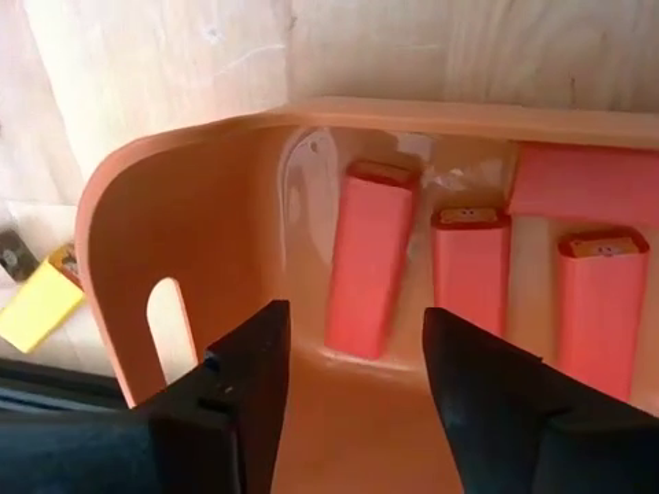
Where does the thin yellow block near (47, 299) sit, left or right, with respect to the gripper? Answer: Left
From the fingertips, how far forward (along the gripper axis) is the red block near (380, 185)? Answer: 4.4 cm
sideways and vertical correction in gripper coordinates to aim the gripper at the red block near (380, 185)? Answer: 0.7 cm right; 2.7 cm up
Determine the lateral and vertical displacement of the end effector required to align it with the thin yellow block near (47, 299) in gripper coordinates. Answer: 14.1 cm left; 3.6 cm down
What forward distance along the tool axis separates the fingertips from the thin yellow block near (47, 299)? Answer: 8.9 cm
